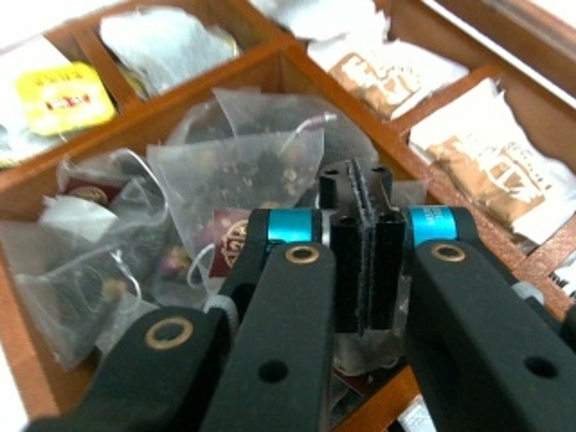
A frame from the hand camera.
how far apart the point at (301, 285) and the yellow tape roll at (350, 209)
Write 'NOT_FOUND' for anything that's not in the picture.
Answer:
NOT_FOUND
dist the point at (110, 233) to the point at (40, 303)?
Answer:
1.2 inches
Give the depth of the point at (490, 81) relative to the camera.
Answer:
5.6 inches
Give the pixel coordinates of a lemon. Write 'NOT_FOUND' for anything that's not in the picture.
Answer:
NOT_FOUND
Where in the image can you see a translucent pyramid tea bag? Write 'NOT_FOUND' for anything that's not in the picture.
Answer:
(236, 170)
